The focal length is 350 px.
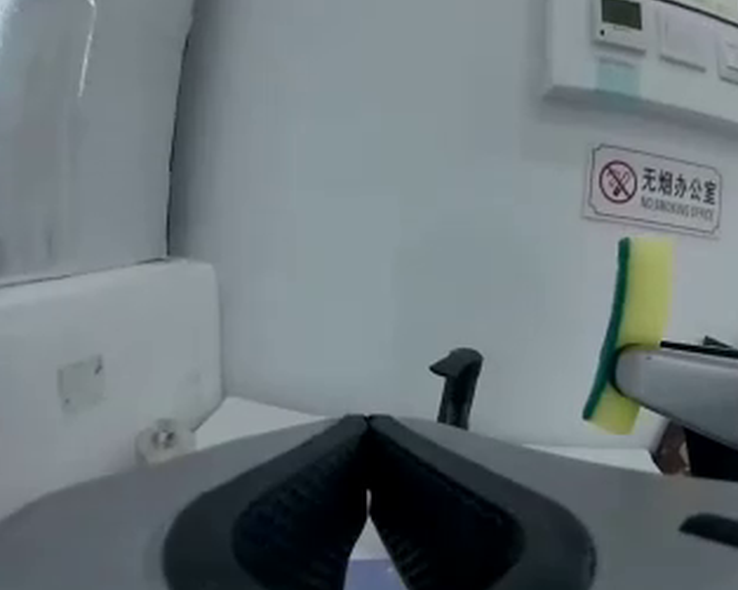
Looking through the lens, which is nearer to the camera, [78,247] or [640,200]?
[78,247]

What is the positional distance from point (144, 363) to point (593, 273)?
64.5 cm

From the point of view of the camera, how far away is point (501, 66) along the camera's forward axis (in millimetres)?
453

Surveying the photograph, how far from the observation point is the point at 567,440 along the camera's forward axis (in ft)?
1.762

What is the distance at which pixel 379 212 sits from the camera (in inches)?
20.62

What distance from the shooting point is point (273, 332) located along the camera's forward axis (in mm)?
585

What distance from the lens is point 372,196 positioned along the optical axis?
1.707ft

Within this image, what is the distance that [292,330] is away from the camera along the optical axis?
1.901ft

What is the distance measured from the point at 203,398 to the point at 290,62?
0.567 metres

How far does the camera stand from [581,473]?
7.1cm

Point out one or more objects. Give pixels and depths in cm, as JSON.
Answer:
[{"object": "sponge", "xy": [635, 334], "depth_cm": 14.0}]

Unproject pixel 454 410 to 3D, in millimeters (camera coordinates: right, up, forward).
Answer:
(108, -148, 443)

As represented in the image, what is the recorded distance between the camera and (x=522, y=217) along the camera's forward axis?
49.4 cm

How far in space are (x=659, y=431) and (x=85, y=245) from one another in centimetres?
90.3

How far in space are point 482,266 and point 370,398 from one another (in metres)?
0.277

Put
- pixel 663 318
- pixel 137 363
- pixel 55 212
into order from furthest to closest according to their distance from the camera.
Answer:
pixel 137 363, pixel 55 212, pixel 663 318

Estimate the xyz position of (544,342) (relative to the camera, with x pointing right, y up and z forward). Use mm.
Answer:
(269, -77, 521)

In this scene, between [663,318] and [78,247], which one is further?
[78,247]
